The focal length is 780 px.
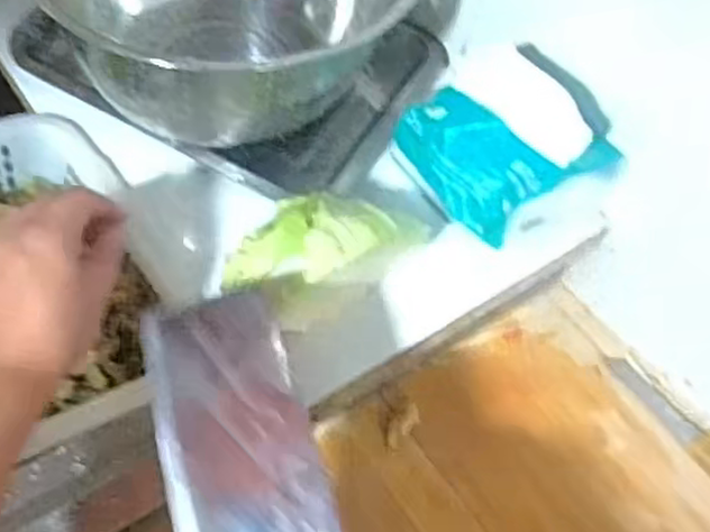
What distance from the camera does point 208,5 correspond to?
2.086ft

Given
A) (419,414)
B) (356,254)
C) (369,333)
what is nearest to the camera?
(356,254)

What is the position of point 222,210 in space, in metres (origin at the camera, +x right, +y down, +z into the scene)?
(-0.097, -0.039, 0.559)

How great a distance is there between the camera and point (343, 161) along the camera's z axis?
59.3 cm

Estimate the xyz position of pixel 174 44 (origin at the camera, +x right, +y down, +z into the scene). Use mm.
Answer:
(-150, -182, 643)

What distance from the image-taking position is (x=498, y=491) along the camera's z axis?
575 millimetres

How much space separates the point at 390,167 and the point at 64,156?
24.4 cm

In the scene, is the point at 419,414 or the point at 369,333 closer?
the point at 369,333

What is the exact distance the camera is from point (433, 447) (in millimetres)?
580

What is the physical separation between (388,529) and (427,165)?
25.4 centimetres

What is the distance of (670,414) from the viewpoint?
0.615 meters

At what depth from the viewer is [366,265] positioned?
472 millimetres

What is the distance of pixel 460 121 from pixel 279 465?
0.905ft

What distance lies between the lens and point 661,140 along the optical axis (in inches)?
21.30

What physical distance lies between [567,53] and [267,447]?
1.140 ft

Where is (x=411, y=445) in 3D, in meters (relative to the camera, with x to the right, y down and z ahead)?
(0.039, 0.132, 0.577)

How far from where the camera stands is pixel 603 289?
63.7 centimetres

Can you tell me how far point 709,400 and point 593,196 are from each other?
6.54 inches

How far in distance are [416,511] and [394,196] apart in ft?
0.740

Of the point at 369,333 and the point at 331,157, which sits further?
the point at 331,157

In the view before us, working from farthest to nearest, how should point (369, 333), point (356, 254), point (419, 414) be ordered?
point (419, 414)
point (369, 333)
point (356, 254)

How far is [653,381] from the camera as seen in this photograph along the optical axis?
24.68 inches
